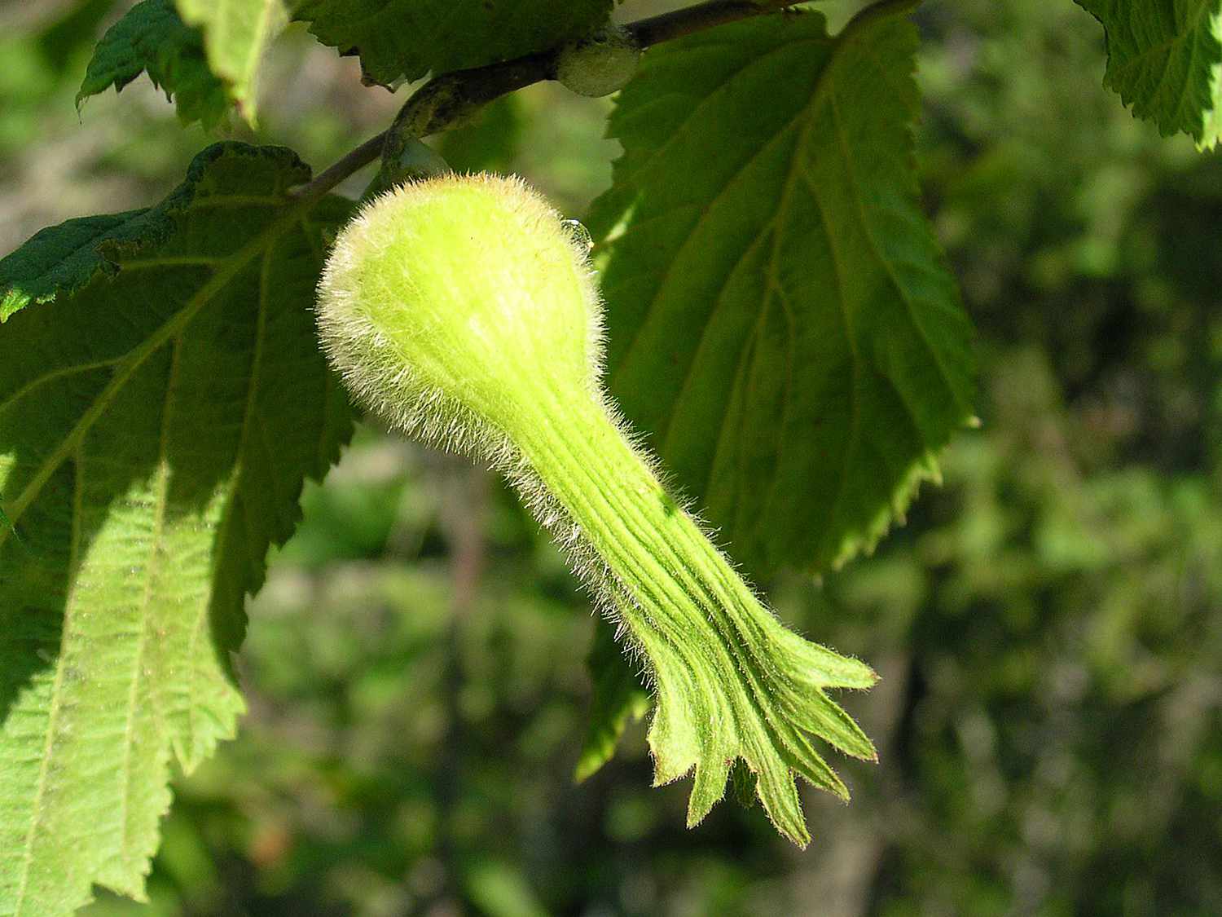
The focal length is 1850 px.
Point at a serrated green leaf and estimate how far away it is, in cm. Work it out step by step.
Position in the image: (780, 283)
Endpoints: (755, 19), (814, 566)
Size in the image = √((814 − 755)² + (566 − 19)²) = 550 px
Real size ≈ 4.9 cm
Depth = focal length × real size ÷ size in the image = 1850 × 4.9 ÷ 550 = 16.5 cm
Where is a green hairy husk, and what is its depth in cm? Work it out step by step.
Position in the image: (547, 420)
Endpoints: (376, 200), (806, 840)
Size in the image = √((806 − 376)² + (840 − 200)²) = 771 px
Real size ≈ 5.3 cm
Depth = focal length × real size ÷ size in the image = 1850 × 5.3 ÷ 771 = 12.7 cm
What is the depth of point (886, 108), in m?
0.160
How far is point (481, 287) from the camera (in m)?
0.125
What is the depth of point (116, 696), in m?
0.152
